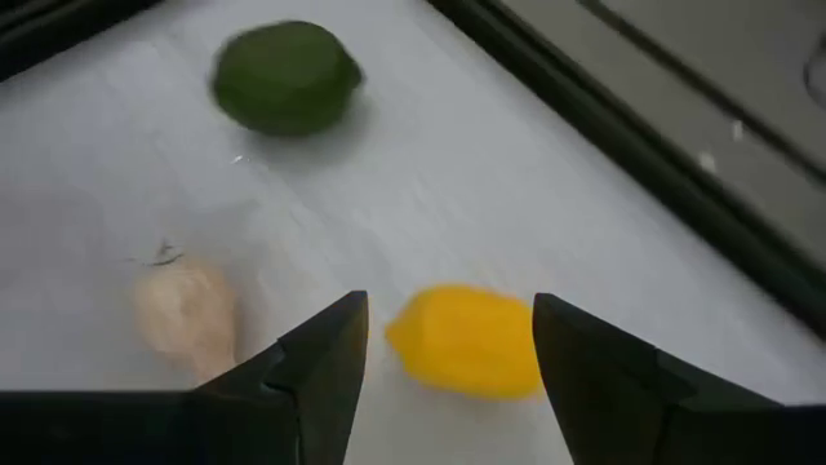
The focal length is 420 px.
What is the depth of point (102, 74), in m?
0.246
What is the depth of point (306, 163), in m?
0.228
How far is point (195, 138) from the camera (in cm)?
23.2
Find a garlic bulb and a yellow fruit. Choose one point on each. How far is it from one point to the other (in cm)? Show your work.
Garlic bulb: at (185, 296), depth ≈ 16.2 cm
Yellow fruit: at (460, 336), depth ≈ 15.3 cm
Gap in the image plane ≈ 10.7 cm
Depth gap = 16.2 - 15.3 = 0.9 cm
Total distance = √(gap in the image plane² + depth gap²) = √(10.7² + 0.9²) = 10.7 cm
